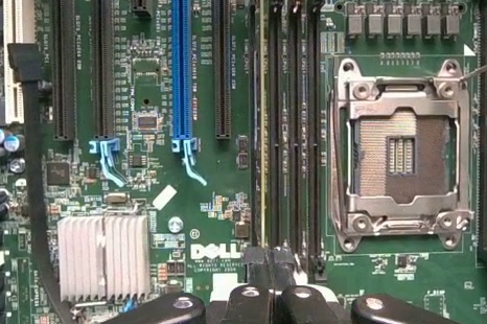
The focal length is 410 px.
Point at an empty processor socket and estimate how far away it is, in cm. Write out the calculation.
Pixel: (398, 154)
Endpoints: (340, 154), (469, 152)
Span in pixels = sqrt((469 - 340)**2 + (154 - 152)**2) = 129 px
Physical span ~ 7.1 cm
Depth = focal length * physical span / span in pixels = 410 * 7.1 / 129 = 22.6 cm
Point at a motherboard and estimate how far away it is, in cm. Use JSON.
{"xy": [148, 84], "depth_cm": 21.7}
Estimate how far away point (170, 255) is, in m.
0.219
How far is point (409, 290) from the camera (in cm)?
22.4
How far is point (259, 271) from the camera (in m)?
0.136
